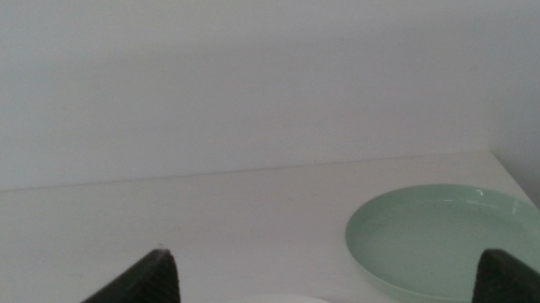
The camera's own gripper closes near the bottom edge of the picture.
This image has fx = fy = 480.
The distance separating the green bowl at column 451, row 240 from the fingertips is 14.9 in.
